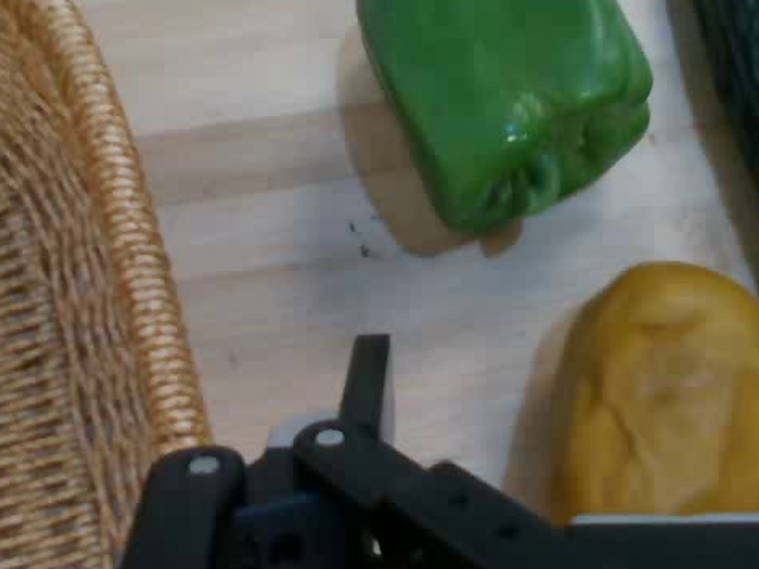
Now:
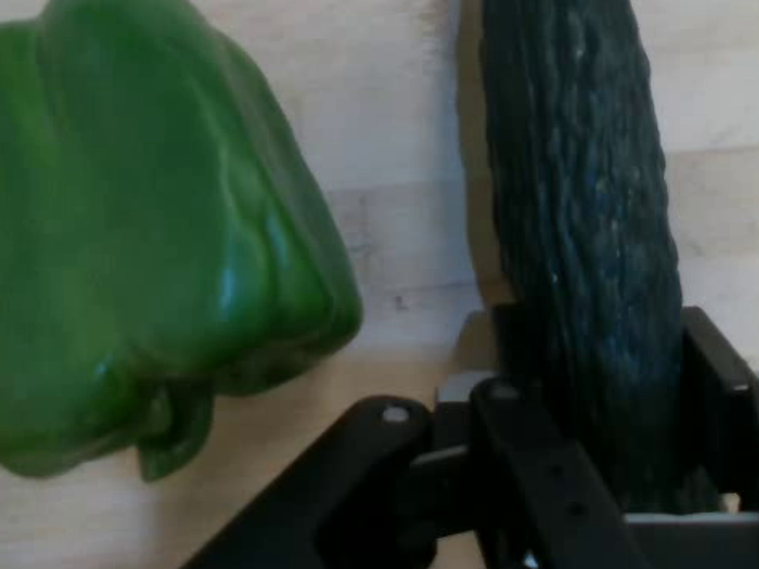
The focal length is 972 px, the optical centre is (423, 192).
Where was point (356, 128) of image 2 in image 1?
hidden
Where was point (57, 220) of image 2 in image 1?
[477, 26]
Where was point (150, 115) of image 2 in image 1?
out of view
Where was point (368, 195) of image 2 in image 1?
hidden
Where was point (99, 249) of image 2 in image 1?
[509, 40]
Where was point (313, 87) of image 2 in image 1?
out of view
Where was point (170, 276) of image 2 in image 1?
[560, 50]
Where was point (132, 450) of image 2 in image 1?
[473, 244]
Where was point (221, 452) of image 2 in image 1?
[537, 243]
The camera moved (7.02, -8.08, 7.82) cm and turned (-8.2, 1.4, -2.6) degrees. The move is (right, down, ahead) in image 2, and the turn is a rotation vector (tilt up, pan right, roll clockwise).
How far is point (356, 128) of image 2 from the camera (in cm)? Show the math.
Match in image 1: hidden, so can't triangulate
Estimated depth ≈ 22.4 cm
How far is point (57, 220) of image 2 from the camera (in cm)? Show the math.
Match in image 1: (477, 26)
Lens distortion: small
Corrected for the turn = (477, 26) rotated by (8.2, -1.4, 2.6) degrees = (466, -119)
Shift in x = 466 − 57 = 409 px
Pixels from centre = 466 − 423 = 43 px
Depth = (focal length × move right − pixels from centre × move ahead) / shift = (972 × 7.02 − 43 × 7.82) / 409 = (6823.44 − 336.26) / 409 = 6487.18 / 409 = 15.9 cm
